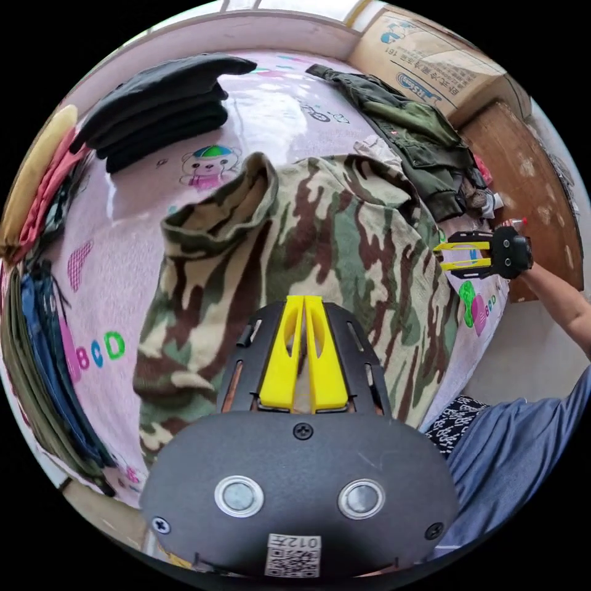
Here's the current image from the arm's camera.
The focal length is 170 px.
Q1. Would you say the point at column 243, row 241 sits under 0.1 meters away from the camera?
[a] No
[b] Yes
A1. [a]

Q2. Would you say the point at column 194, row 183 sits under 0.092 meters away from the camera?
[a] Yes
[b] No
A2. [b]

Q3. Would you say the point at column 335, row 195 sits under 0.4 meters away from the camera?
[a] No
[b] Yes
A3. [b]

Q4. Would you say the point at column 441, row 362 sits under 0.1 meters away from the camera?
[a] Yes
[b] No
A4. [b]

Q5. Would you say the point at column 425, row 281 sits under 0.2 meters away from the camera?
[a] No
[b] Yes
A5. [a]

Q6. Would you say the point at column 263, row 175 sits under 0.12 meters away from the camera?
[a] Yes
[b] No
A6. [b]

